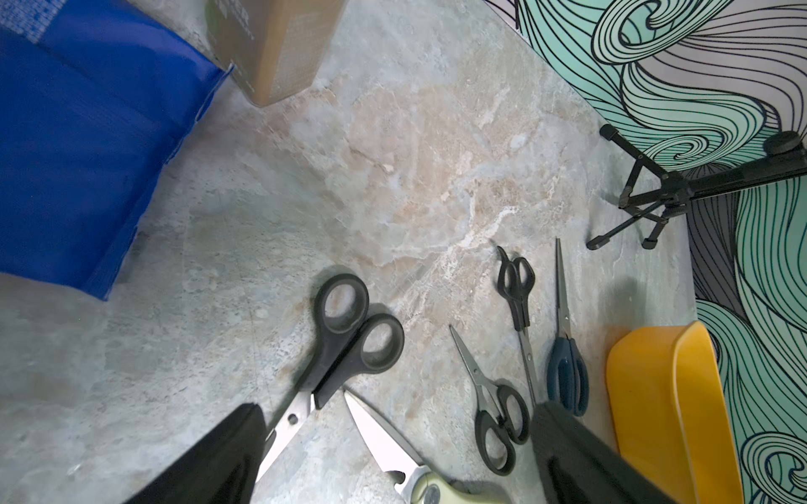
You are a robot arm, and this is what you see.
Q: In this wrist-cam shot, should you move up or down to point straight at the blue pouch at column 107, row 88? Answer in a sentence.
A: In my own camera frame, to point at the blue pouch I have to go up.
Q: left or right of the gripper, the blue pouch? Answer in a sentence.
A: The lateral correction needed for the blue pouch is to the left.
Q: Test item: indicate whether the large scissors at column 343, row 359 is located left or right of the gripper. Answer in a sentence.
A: To bring the tool in line with the large scissors at column 343, row 359, nudge it left.
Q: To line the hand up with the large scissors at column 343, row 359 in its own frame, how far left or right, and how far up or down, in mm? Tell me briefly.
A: Shift 31 millimetres to the left and 34 millimetres down.
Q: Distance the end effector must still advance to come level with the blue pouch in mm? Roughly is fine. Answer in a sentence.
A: Moving straight along its axis, the tool tip reaches the level of the blue pouch after 63 millimetres.
